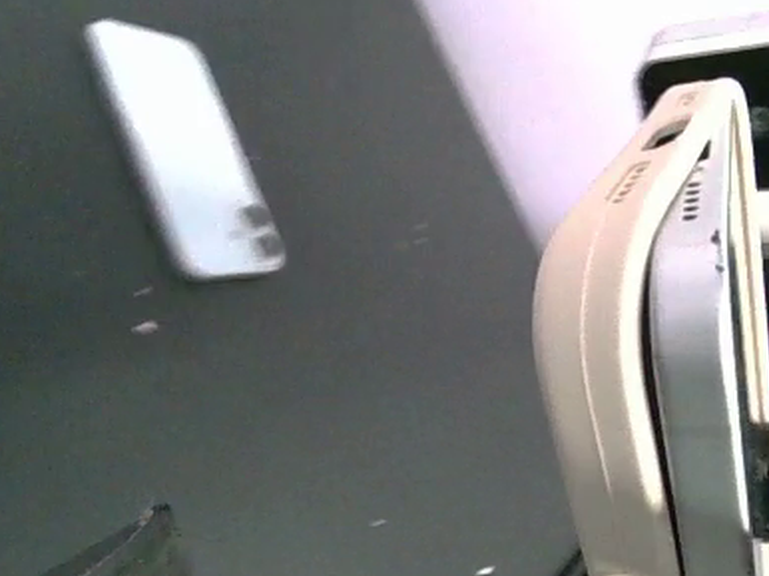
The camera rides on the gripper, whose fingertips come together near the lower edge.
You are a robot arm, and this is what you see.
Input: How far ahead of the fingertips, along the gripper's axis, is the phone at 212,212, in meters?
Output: Roughly 0.308 m.
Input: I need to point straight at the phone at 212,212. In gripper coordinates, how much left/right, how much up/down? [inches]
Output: Move the gripper 5.8 in left and 2.6 in down.
